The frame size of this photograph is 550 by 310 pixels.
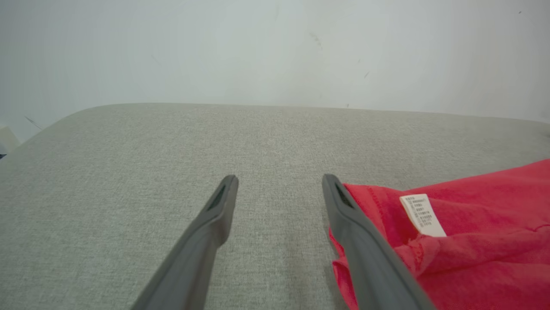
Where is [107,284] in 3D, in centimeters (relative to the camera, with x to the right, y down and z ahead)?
(-10.4, 8.4, 13.0)

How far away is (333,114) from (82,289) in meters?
0.33

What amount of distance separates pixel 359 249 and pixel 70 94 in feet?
2.71

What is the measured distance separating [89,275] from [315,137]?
0.24 m

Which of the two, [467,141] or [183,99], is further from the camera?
[183,99]

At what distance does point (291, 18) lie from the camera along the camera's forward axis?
1.640 feet

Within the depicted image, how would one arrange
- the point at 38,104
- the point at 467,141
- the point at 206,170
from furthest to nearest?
the point at 38,104 → the point at 467,141 → the point at 206,170

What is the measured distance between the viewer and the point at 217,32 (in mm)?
512

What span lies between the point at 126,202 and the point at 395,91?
2.323 feet

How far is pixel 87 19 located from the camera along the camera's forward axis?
480 mm

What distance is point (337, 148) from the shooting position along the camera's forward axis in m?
0.25

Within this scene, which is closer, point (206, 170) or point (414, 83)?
point (206, 170)

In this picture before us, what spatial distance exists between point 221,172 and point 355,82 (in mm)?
538

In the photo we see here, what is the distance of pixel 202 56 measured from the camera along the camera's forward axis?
54.4 centimetres

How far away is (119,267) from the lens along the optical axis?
13.9 cm

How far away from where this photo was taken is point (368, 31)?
526 mm

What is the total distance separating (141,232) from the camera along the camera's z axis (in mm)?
159

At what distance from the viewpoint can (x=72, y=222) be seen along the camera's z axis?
165 millimetres

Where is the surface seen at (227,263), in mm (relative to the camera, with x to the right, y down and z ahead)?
(-30, 76, 143)

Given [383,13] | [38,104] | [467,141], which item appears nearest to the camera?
[467,141]

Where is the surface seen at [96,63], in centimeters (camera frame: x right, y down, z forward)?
(-46.2, -23.2, 54.4)

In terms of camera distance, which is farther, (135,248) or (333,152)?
(333,152)

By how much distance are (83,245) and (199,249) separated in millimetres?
147
